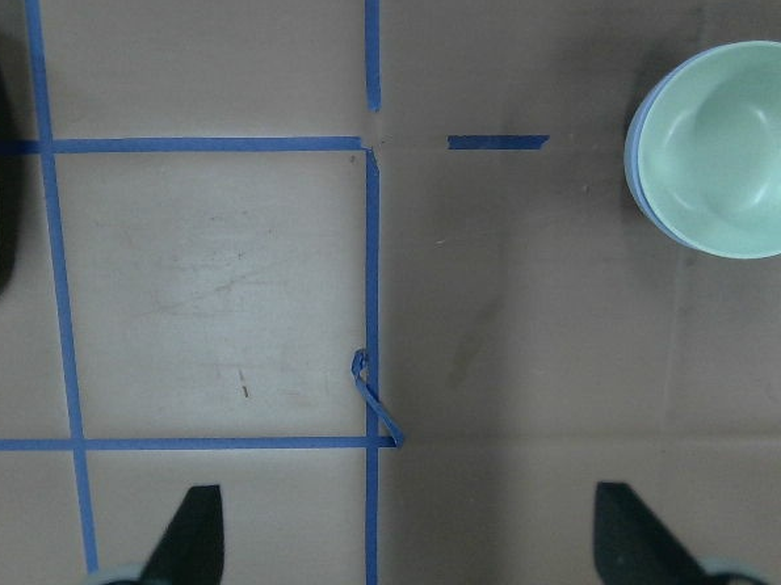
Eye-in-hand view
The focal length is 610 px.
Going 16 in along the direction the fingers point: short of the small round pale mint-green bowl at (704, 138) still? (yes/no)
No
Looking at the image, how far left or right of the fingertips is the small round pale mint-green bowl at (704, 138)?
23.4 cm right, roughly.
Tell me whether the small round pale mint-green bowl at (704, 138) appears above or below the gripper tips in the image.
In the image, the small round pale mint-green bowl at (704, 138) is above the gripper tips.
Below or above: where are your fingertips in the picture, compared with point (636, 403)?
In the picture, the fingertips are below point (636, 403).
